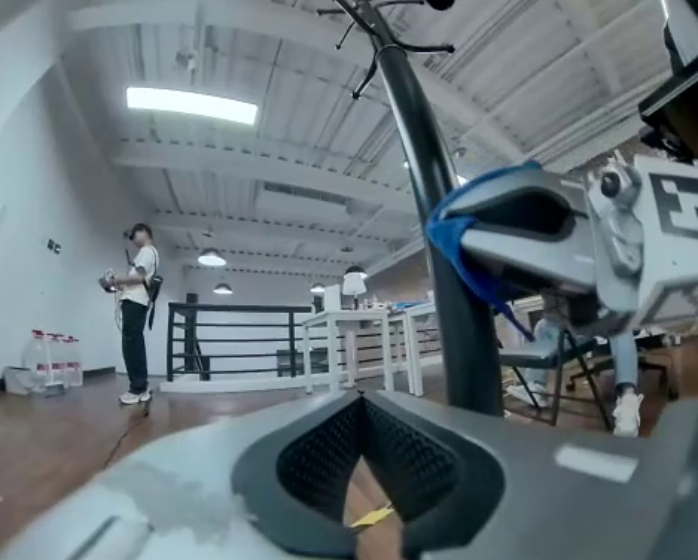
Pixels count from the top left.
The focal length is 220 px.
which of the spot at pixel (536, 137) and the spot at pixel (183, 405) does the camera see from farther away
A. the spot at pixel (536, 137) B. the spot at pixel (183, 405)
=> A
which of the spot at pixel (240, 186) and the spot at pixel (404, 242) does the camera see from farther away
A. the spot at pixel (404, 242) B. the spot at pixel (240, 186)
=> A
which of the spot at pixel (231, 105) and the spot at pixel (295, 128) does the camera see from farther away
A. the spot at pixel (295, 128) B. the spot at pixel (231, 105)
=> A
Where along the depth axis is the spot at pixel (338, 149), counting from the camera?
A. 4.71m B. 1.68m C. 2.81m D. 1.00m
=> C
